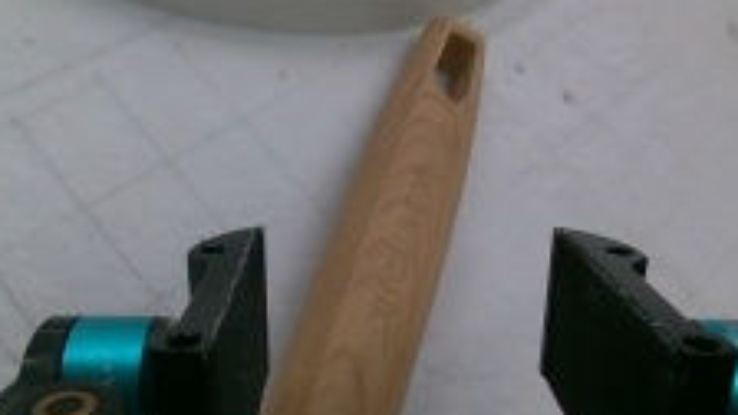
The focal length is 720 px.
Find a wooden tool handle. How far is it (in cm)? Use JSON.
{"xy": [337, 393], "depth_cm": 10.8}
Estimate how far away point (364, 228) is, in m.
0.139
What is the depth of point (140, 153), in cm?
14.7
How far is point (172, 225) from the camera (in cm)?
14.2
